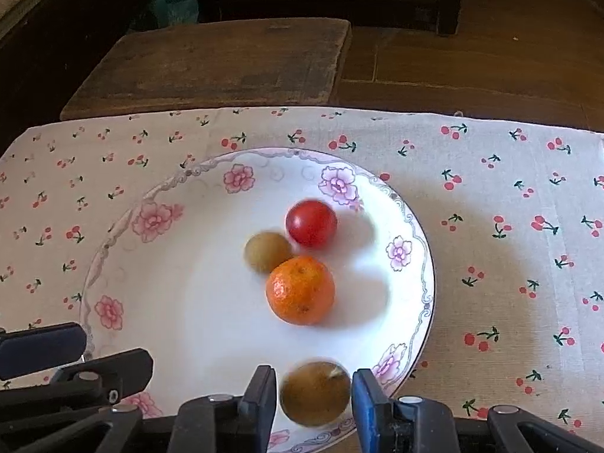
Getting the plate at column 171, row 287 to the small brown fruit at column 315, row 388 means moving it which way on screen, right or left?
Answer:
right
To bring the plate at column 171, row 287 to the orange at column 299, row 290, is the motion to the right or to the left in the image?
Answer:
right
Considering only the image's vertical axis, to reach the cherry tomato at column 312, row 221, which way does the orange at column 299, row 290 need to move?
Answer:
up
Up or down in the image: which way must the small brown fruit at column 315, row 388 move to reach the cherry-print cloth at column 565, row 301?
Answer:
up
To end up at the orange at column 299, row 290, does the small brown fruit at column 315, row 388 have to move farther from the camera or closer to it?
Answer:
farther
